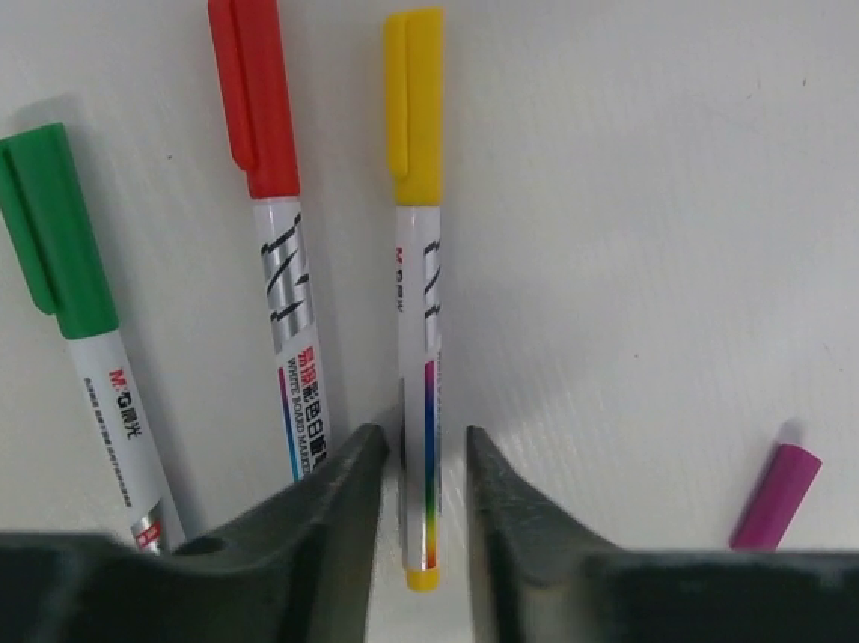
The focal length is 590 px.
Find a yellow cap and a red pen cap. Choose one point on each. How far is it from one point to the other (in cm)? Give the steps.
Yellow cap: pixel (413, 33), depth ≈ 12.2 cm
Red pen cap: pixel (246, 30), depth ≈ 11.5 cm
Gap in the image plane ≈ 3.3 cm
Depth gap = 12.2 - 11.5 = 0.7 cm
Straight-line distance = sqrt(gap in the image plane^2 + depth gap^2) = sqrt(3.3^2 + 0.7^2) = 3.4 cm
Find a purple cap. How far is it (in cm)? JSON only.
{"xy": [775, 503], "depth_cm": 18.6}
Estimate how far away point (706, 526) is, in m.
0.189
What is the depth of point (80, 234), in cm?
11.8
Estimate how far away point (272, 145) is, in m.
0.122
